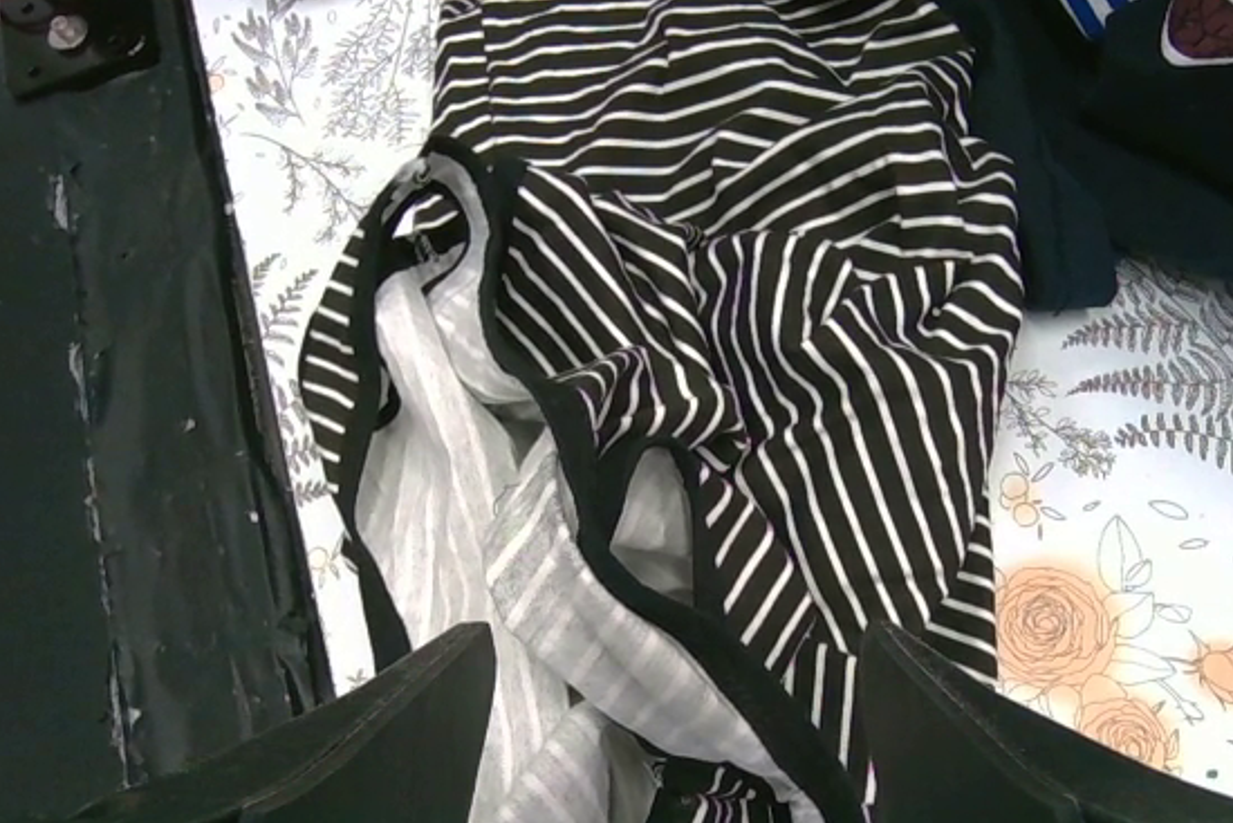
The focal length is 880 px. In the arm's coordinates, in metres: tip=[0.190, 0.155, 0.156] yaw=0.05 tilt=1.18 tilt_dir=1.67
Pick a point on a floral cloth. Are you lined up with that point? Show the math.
Floral cloth: pixel (1227, 655)
Spot straight below the gripper: (701, 684)
Gap right in the picture ≈ 0.156 m
Gap up in the picture ≈ 0.019 m
Picture right, in the arm's axes = (cos(yaw), sin(yaw)) = (cos(0.05), sin(0.05)) = (0.999, 0.050)
Picture up, in the arm's axes = (-sin(yaw), cos(yaw)) = (-0.050, 0.999)
Move = gap right × picture right + gap up × picture up = 0.156 × (0.999, 0.050) + 0.019 × (-0.050, 0.999) = (0.155, 0.027) m
New position = tip + move = (0.190, 0.155) + (0.155, 0.027) = (0.345, 0.182) m
Length of the move = √(0.155² + 0.027²) = 0.157 m
Lined up (within 0.02 m)? 0.157 ≥ 0.02, so no
